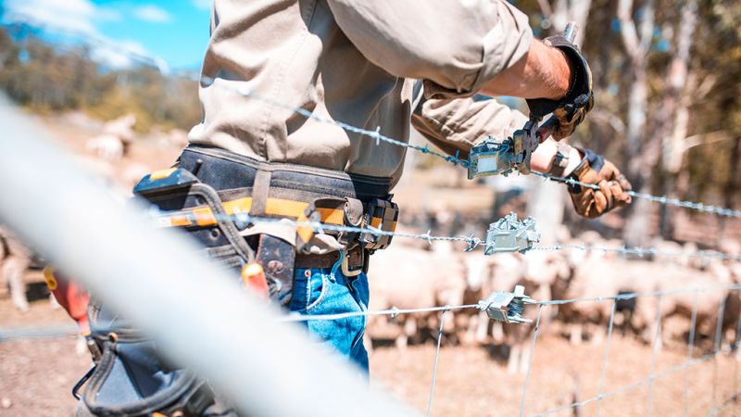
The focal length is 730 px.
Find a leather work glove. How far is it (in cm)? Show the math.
Pixel: (574, 94)
Endpoints: (560, 139), (574, 44)
Size in the image = √((574 - 560)² + (139 - 44)²) = 96 px
Actual size ≈ 14.0 cm
Distance from the camera = focal length × actual size / size in the image = 730 × 14.0 / 96 = 106.5 cm
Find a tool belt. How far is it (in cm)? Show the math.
Pixel: (268, 198)
Endpoints: (134, 189), (392, 230)
Size in the image = √((392 - 134)² + (230 - 189)²) = 261 px
Actual size ≈ 35.2 cm
Distance from the camera = focal length × actual size / size in the image = 730 × 35.2 / 261 = 98.5 cm
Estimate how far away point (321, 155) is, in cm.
100.4
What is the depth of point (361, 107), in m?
1.043
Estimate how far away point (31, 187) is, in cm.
56.7
